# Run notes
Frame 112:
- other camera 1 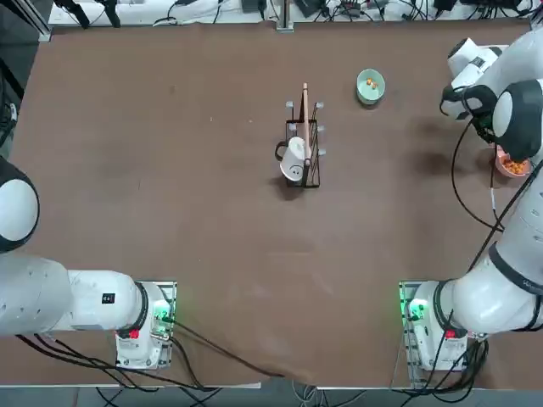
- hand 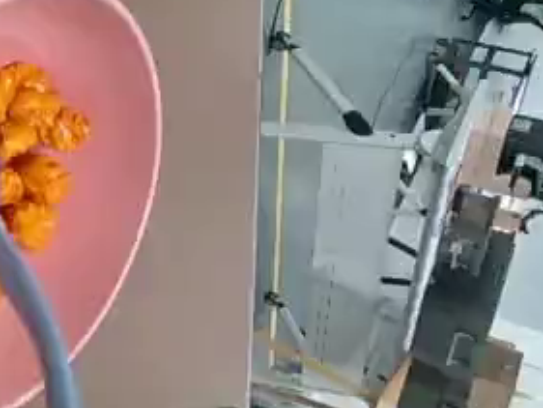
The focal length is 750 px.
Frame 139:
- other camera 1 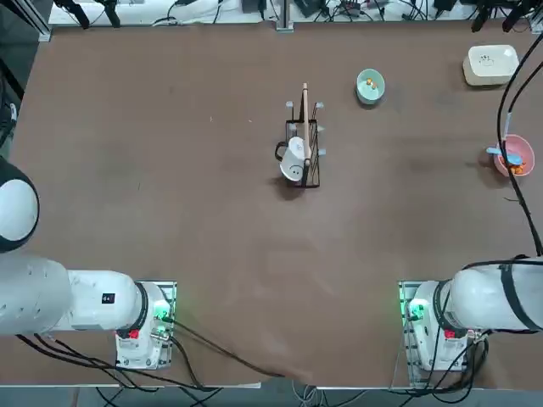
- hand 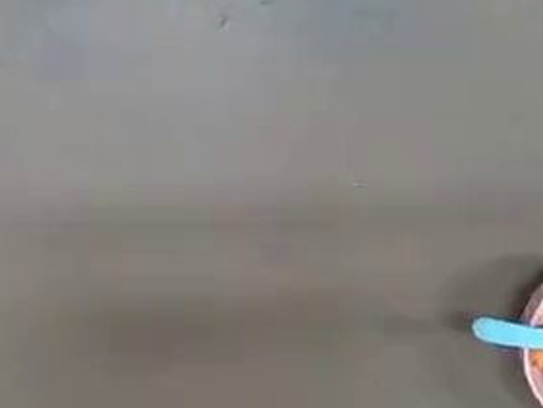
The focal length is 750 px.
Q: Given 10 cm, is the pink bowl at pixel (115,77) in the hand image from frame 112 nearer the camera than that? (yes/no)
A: no
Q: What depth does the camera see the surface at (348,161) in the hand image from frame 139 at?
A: Its depth is about 58 cm.
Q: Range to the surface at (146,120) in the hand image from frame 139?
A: Depth: 56 cm.
